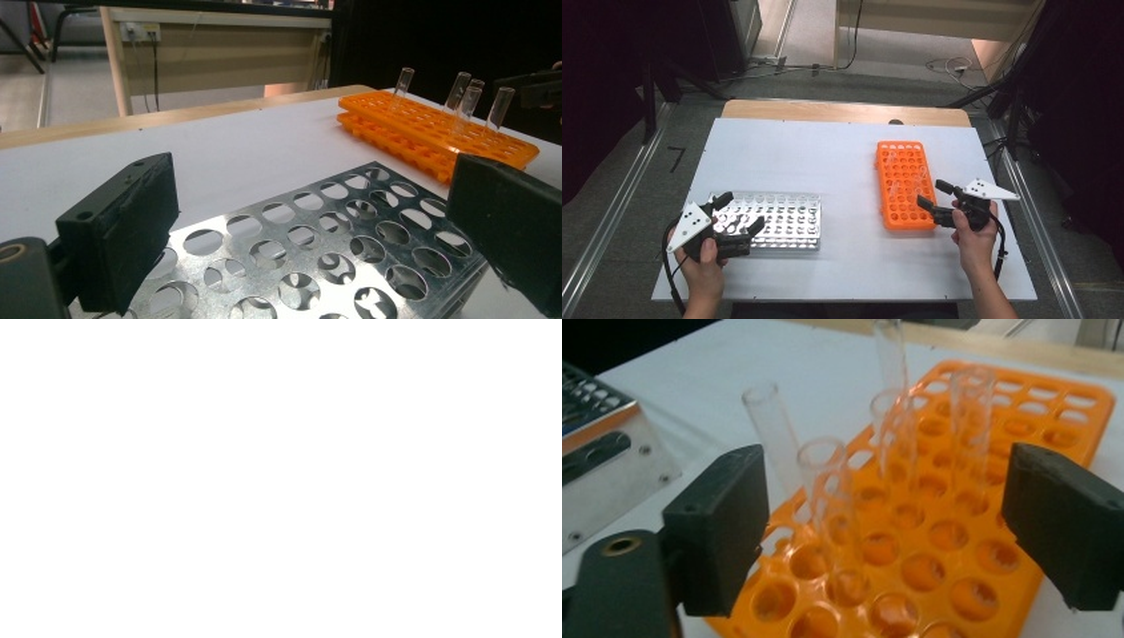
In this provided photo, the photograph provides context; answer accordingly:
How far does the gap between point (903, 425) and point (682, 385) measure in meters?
0.39

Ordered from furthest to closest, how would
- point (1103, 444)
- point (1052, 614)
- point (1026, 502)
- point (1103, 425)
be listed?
1. point (1103, 444)
2. point (1103, 425)
3. point (1052, 614)
4. point (1026, 502)

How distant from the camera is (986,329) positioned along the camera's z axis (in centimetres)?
197.7

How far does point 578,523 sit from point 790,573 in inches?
7.70

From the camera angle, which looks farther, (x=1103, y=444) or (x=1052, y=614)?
(x=1103, y=444)

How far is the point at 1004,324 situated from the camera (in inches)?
78.55

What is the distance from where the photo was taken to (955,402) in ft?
0.41

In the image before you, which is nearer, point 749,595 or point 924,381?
point 749,595

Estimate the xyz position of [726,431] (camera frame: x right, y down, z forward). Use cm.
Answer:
(-11.3, -4.5, 34.3)

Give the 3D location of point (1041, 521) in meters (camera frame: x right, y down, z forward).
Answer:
(0.050, 0.011, 0.085)

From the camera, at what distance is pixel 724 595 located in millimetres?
76

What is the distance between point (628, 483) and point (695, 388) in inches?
7.43

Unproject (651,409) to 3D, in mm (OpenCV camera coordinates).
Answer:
(-218, -79, 404)

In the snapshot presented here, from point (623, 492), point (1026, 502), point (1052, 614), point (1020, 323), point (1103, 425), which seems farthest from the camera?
point (1020, 323)

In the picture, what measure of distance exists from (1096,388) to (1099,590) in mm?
194

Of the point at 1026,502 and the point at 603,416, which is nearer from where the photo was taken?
the point at 1026,502

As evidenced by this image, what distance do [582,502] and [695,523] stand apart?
243 mm

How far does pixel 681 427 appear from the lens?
1.194 ft

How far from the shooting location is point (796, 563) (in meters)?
0.16

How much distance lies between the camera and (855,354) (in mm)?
422

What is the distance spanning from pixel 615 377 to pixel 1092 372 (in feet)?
1.94

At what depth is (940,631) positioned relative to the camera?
129mm

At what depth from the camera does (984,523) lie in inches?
6.17
